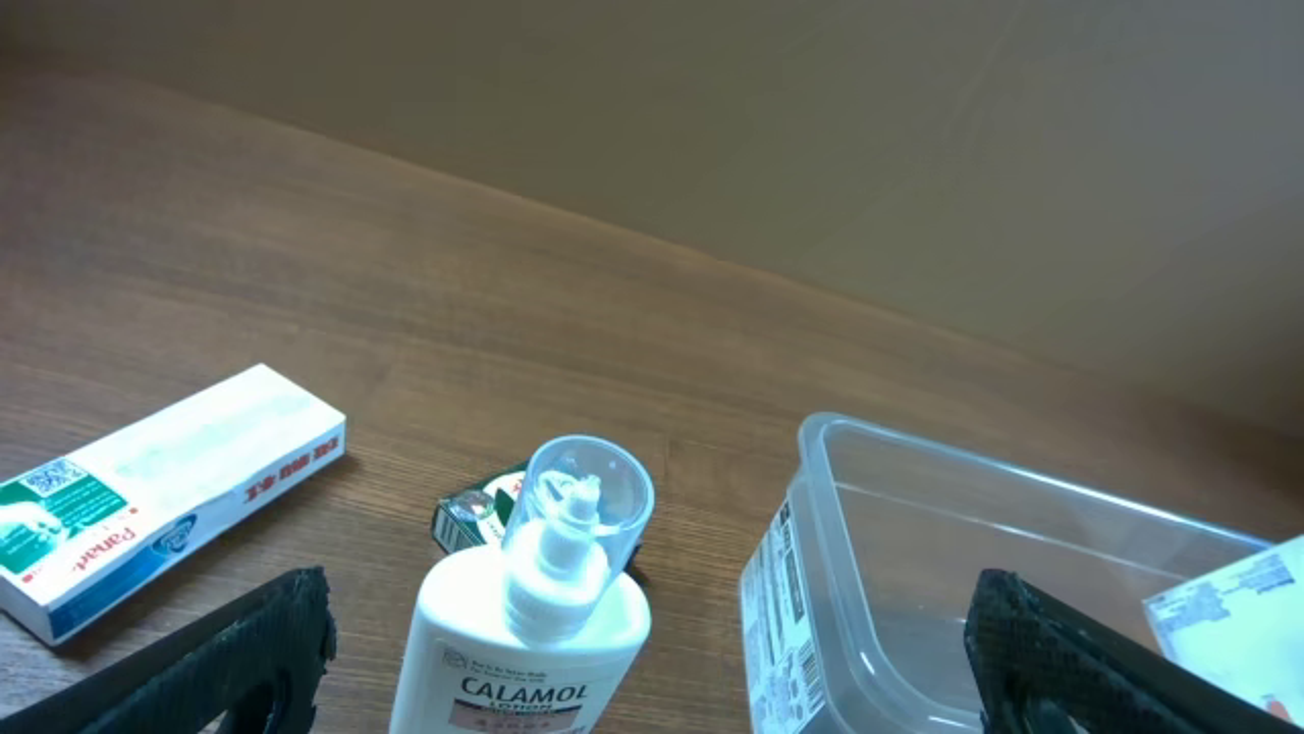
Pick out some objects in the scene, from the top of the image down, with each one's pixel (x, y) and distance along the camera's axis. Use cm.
small green box: [477, 514]; 27.4 cm
white toothpaste box: [82, 531]; 21.3 cm
clear plastic container: [893, 533]; 31.1 cm
white toothpaste box: [1239, 626]; 30.0 cm
white lotion bottle: [536, 633]; 15.4 cm

